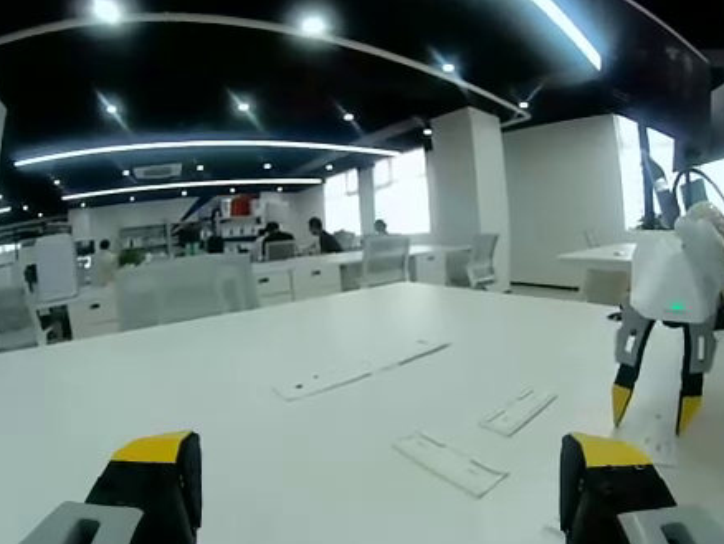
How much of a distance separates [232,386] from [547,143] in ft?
15.654

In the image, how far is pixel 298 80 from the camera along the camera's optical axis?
3.475 m

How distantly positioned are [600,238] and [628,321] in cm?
423.9

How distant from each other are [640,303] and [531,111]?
15.485 feet

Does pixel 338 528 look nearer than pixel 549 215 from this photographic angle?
Yes

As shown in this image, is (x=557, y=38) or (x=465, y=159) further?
(x=465, y=159)

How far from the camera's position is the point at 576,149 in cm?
367.9

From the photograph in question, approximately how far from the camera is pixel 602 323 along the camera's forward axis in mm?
619

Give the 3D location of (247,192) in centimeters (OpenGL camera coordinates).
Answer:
(-187.5, 131.7, -544.0)

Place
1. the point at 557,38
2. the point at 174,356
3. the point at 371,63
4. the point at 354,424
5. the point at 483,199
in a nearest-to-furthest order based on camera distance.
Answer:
1. the point at 354,424
2. the point at 174,356
3. the point at 557,38
4. the point at 371,63
5. the point at 483,199

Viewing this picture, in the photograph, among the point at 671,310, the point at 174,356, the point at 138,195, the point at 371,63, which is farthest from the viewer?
the point at 138,195

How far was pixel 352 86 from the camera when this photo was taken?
3719mm

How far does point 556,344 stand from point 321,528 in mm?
509

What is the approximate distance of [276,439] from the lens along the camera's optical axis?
1.160ft

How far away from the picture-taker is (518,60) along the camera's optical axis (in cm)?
291.8

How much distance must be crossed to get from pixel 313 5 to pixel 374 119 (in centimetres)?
240.6

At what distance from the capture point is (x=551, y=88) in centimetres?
330.4

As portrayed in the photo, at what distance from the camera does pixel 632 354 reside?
0.797ft

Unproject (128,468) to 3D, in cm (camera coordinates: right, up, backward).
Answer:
(-6.7, -5.3, -7.0)

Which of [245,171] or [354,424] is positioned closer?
[354,424]

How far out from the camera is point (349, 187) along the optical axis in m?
5.632

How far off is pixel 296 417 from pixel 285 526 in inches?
7.73

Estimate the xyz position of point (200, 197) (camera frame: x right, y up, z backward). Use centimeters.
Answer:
(-270.0, 128.7, -537.6)
